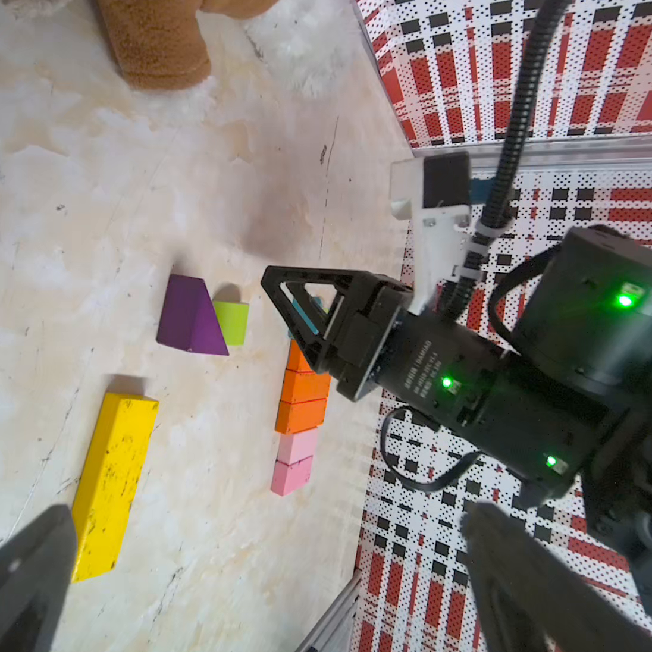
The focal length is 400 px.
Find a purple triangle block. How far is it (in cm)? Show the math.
Position in the image: (188, 329)
Edge pixels: (191, 351), (204, 282)
Span in the image = √((204 - 191)² + (351 - 282)²) = 70 px
Physical span ≈ 4.0 cm
Depth = focal length × physical span / span in the image = 400 × 4.0 / 70 = 22.9 cm
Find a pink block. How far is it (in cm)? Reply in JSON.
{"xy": [291, 475], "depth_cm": 40.8}
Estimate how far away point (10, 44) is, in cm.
16.3
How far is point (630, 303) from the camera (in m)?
0.17
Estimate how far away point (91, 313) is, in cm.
21.0
